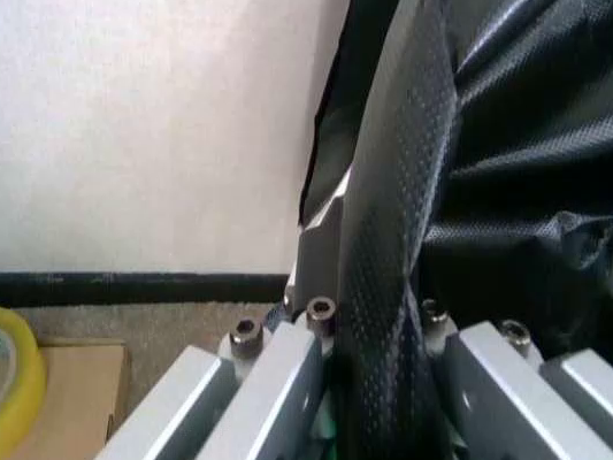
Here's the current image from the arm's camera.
### How far are the surface at [265, 52] and the surface at [22, 278] from each other? [millimeters]
~386 millimetres.

### Guess how far the surface at [33, 136] is from the lens. [millimeters]
~387 millimetres.

### Say which is more distant from the camera: the surface at [74, 109] or the surface at [22, 278].
The surface at [22, 278].

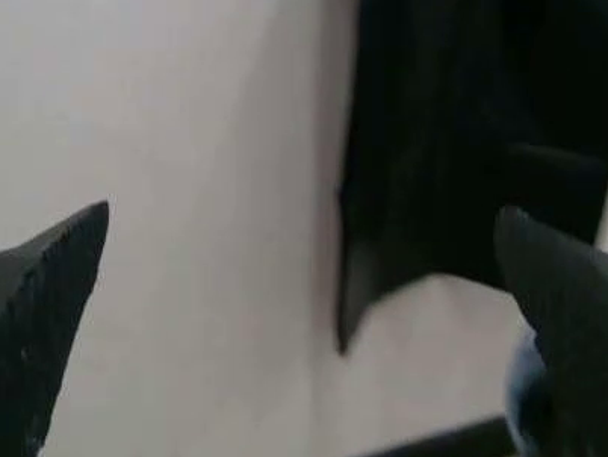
### How far are the surface at [295, 369] and the surface at [77, 422] from each other? [millimeters]
~207 millimetres.

### Guess how far the surface at [533, 44] is from the lens. [millimeters]
~432 millimetres.

### Say which is more distant from the camera: the surface at [375, 9] or the surface at [295, 369].
The surface at [295, 369].

